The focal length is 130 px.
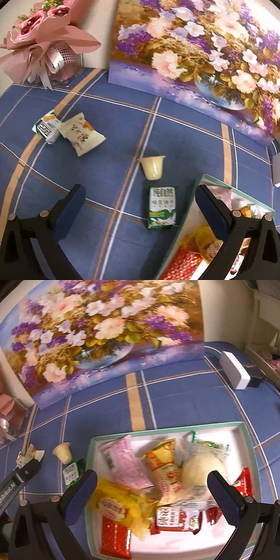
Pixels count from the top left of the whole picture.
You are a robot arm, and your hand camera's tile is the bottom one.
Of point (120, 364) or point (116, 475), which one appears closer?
point (116, 475)

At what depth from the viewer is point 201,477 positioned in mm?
122

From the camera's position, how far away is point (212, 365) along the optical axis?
12.31 inches

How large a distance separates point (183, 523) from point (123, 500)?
0.091m

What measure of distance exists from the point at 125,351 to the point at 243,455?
35.4cm

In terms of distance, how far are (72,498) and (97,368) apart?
0.341 m

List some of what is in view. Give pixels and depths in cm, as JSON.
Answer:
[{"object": "smooth white cardboard tray", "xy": [238, 431], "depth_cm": 20.0}, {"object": "snack-filled tray", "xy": [248, 435], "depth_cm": 17.2}]

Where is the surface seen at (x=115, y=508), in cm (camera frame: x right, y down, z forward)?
(-3.6, 11.6, 14.5)

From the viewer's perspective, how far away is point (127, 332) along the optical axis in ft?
0.900

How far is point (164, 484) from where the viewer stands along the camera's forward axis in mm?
159

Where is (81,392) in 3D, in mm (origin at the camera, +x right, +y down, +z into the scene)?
(-182, -88, 375)

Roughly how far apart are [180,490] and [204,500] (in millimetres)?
42

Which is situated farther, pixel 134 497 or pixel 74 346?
pixel 74 346

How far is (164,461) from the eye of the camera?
0.575 ft

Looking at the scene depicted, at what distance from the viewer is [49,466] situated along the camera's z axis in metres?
0.269

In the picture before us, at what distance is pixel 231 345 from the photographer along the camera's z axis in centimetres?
36.5

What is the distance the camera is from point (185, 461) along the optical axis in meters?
0.164
